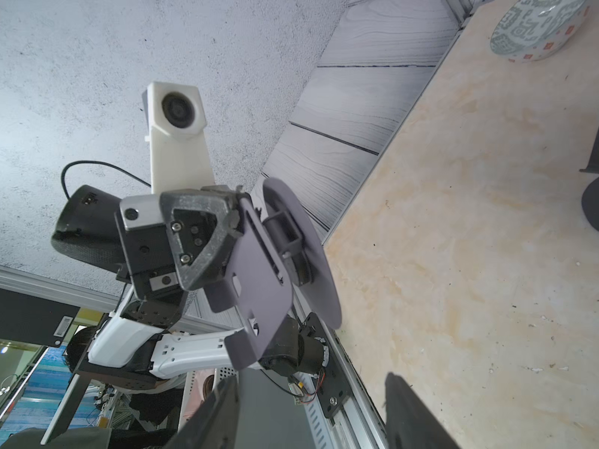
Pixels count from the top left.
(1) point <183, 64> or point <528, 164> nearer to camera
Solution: point <528, 164>
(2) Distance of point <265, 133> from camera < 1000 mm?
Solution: yes
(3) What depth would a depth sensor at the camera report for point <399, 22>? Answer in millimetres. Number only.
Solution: 571
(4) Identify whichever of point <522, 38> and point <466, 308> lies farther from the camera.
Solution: point <522, 38>
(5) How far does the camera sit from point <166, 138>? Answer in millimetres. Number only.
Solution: 179
